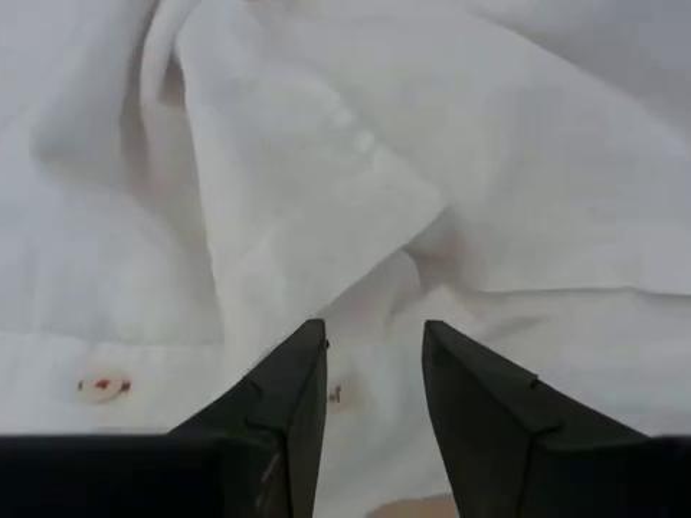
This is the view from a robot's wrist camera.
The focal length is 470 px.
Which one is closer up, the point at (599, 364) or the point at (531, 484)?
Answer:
the point at (531, 484)
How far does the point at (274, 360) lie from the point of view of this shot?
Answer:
approx. 8 cm
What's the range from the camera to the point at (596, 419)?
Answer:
approx. 6 cm
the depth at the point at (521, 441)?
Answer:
approx. 6 cm
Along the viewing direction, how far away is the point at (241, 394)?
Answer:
approx. 7 cm
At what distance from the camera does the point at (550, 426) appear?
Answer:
approx. 6 cm
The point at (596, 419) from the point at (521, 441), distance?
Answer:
approx. 1 cm
